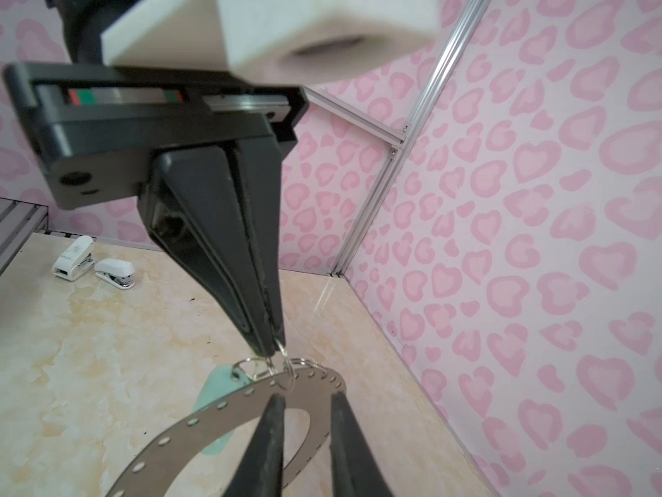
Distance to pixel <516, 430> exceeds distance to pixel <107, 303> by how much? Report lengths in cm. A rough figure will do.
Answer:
9
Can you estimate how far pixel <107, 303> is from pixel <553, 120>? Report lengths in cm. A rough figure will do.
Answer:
81
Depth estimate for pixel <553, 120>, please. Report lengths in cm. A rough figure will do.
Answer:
53
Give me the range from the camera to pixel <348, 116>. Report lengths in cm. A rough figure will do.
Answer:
65
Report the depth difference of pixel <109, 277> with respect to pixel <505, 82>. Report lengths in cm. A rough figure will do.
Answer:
-17
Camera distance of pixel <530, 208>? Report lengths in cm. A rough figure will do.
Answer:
54
